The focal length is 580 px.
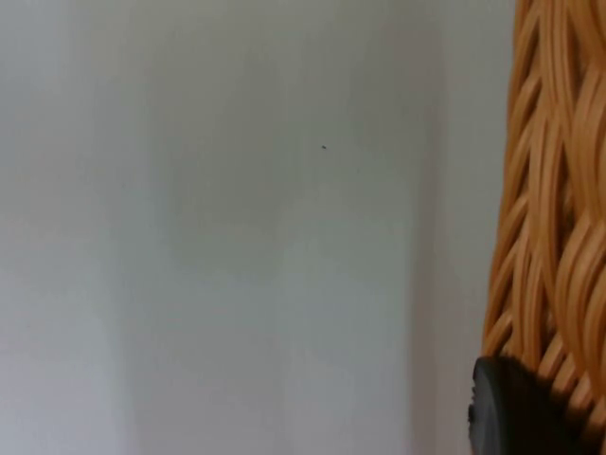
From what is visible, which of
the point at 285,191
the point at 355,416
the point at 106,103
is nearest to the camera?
the point at 106,103

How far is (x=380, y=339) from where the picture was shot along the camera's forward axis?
21.7 cm

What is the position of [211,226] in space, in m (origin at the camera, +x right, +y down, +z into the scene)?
(-0.030, -0.004, 0.181)

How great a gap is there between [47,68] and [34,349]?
0.255 feet

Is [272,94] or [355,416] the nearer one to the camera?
[272,94]

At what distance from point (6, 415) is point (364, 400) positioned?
120 mm

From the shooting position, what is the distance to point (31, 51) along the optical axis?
0.151 metres

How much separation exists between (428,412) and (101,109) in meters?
0.166

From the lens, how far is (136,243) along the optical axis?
0.172 meters

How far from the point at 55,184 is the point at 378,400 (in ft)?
0.451

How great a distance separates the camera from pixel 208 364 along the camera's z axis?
190 mm

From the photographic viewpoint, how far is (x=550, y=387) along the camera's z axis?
4.71 inches

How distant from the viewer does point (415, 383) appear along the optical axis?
22.8cm

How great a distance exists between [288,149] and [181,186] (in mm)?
36

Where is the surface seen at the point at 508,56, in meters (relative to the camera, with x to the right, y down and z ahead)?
(0.074, -0.066, 0.213)

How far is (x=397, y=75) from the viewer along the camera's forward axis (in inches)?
7.75

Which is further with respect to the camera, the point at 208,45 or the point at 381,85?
the point at 381,85

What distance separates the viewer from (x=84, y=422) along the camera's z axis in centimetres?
17.7

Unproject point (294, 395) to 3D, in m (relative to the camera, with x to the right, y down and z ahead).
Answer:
(-0.004, 0.056, 0.206)

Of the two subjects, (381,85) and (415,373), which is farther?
(415,373)

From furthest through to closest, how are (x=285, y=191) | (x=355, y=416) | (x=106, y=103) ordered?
(x=355, y=416)
(x=285, y=191)
(x=106, y=103)

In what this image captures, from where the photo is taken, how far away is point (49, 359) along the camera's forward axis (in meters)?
0.169

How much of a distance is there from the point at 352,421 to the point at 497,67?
14.1 centimetres
